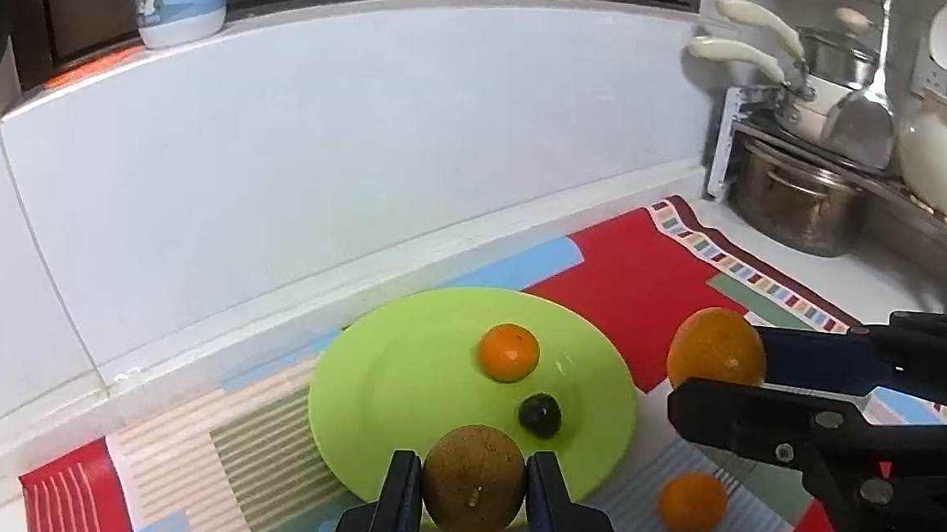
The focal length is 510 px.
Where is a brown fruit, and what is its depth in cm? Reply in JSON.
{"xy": [476, 464], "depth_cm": 11.3}
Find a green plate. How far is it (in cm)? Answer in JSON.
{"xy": [398, 378], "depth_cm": 35.9}
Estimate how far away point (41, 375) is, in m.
0.256
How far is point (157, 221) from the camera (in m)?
0.269
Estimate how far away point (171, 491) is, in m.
0.281
